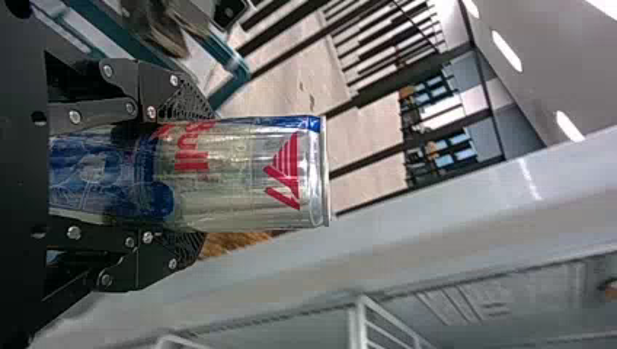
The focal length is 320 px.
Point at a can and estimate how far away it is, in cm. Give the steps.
Position in the image: (227, 175)
Edge pixels: (185, 122), (191, 230)
Size in the image = √((191 − 185)² + (230 − 122)²) = 108 px
Physical size ≈ 4.7 cm
Depth = focal length × physical size ÷ size in the image = 320 × 4.7 ÷ 108 = 13.9 cm
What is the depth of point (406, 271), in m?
0.27
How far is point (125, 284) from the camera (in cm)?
11.8
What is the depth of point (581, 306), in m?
0.33
